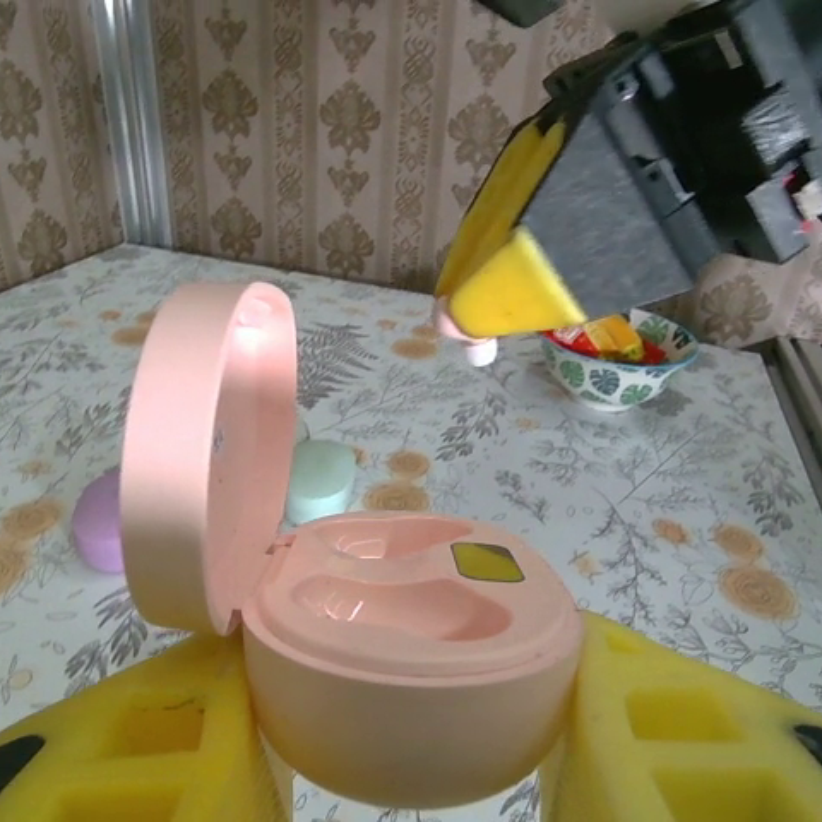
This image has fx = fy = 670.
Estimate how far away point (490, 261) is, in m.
0.187
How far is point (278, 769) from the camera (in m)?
0.077
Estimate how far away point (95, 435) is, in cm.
43.8
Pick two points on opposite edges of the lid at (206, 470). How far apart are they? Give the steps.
True size ≈ 3.6 cm
Edge pixels: (190, 628), (225, 284)
Size in pixels = √((225 - 190)² + (628 - 284)²) = 346 px
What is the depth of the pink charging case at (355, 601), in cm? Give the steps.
True size ≈ 5.5 cm
Edge pixels: (137, 377), (526, 775)
Size in pixels = √((526 - 137)² + (775 - 377)²) = 557 px
Distance from the camera = focal length · true size / size in pixels = 670 · 5.5 / 557 = 6.6 cm
